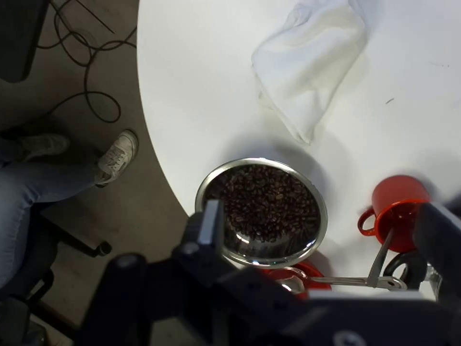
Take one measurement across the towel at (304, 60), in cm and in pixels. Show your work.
Physical span ~ 11.7 cm
Edge pixels: (266, 39), (341, 80)
Span in pixels = sqrt((341 - 266)**2 + (80 - 39)**2) = 85 px
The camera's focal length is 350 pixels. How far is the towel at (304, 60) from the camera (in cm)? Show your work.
Depth = focal length * physical span / span in pixels = 350 * 11.7 / 85 = 48.2 cm
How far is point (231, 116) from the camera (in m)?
0.551
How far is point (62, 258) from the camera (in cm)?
198.9
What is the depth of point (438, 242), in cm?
14.3
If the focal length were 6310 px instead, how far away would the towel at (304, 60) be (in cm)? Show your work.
Depth = focal length * physical span / span in pixels = 6310 * 11.7 / 85 = 868.6 cm
